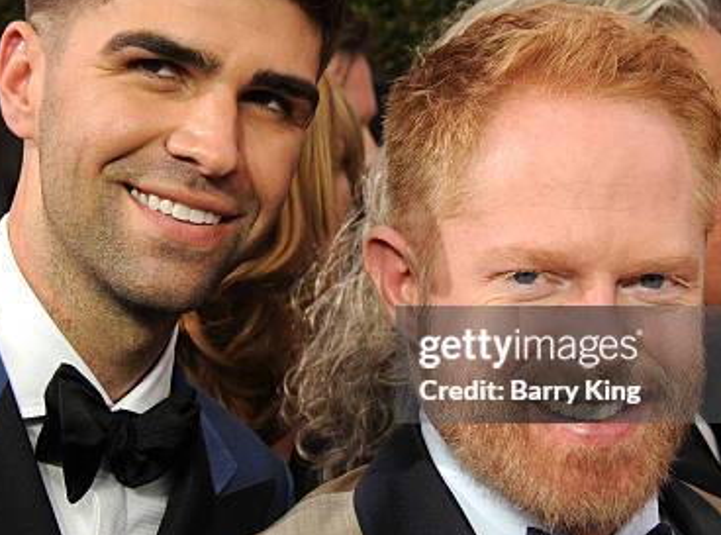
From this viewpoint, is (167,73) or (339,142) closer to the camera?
(167,73)

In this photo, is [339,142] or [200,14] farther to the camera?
[339,142]

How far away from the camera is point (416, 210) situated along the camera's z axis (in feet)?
7.55

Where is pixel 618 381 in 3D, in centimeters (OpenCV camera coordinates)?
(32, 14, 221)

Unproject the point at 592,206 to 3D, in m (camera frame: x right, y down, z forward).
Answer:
(0.28, -0.07, 2.17)

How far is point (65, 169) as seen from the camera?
100 inches

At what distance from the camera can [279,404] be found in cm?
371

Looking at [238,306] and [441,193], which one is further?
[238,306]

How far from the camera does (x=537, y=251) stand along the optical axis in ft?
7.05

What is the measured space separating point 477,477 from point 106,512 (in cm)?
68

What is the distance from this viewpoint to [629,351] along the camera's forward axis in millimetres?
2187

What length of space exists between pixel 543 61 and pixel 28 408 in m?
0.93

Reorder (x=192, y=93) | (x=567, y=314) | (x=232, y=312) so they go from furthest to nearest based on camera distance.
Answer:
1. (x=232, y=312)
2. (x=192, y=93)
3. (x=567, y=314)

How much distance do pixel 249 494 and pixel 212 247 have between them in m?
0.50

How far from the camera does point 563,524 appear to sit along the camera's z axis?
7.20 feet

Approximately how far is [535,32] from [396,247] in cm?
33

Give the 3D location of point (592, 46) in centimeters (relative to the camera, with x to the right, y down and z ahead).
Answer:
(30, -28, 229)

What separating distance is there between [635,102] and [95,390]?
0.90 metres

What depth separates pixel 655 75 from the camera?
7.49 ft

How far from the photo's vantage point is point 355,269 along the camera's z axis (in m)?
2.99

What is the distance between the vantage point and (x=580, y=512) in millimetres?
2188

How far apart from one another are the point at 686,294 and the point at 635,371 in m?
0.11

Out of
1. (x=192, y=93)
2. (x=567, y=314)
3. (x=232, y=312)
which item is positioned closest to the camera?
(x=567, y=314)
